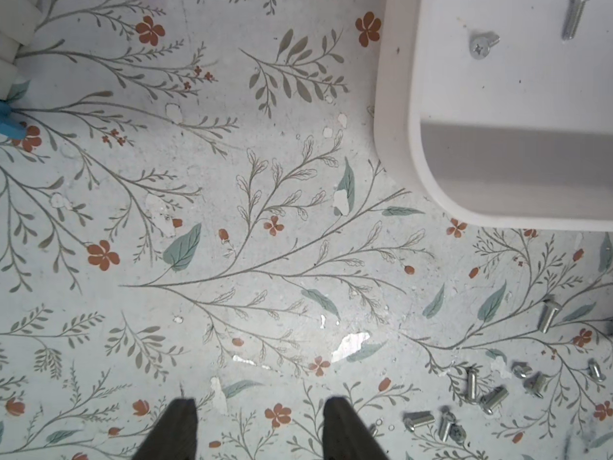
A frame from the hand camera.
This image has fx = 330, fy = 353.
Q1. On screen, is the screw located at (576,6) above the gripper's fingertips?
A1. yes

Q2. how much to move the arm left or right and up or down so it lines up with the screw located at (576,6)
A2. 186 millimeters to the right, 111 millimeters up

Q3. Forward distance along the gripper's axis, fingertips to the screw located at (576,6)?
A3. 172 millimeters

